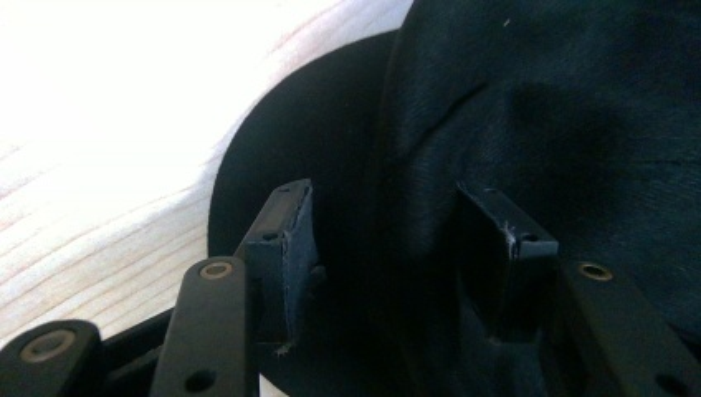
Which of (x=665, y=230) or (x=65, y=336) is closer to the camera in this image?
(x=65, y=336)

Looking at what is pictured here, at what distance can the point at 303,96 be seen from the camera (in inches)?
5.34

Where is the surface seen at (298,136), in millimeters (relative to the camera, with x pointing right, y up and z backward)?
(-19, 23, -133)

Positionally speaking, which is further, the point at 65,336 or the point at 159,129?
the point at 159,129

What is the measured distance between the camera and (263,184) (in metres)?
0.13

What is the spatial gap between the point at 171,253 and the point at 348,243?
0.236 feet

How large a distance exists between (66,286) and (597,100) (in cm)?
22.3

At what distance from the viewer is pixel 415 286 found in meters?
0.10

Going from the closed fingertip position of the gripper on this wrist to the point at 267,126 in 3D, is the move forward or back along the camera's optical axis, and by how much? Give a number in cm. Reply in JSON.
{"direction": "forward", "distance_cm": 2.0}

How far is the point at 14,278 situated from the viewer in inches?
5.37

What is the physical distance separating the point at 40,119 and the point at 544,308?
18.4cm

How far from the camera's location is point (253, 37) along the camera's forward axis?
15.1 centimetres

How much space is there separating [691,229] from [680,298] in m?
0.03

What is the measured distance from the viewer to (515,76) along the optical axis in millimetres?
131

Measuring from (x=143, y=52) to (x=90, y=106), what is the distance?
30mm

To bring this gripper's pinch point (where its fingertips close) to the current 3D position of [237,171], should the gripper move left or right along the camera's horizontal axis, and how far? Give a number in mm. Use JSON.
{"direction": "left", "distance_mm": 51}

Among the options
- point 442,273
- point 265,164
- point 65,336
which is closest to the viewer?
point 65,336

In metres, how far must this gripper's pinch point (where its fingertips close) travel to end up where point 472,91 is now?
0.05

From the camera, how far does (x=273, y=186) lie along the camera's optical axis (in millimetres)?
130

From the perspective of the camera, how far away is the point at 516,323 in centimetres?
7.9

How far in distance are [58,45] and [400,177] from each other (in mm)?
148

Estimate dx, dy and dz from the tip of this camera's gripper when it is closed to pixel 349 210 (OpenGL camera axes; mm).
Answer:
(-10, 3, -20)

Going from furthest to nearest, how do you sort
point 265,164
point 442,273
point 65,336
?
point 265,164, point 442,273, point 65,336

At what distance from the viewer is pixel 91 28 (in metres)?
0.14

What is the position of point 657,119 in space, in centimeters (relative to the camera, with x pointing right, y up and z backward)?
(12.4, 3.2, -14.4)

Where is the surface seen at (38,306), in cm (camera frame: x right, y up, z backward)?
(-12.0, -4.2, -13.7)

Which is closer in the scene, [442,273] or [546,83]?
[442,273]
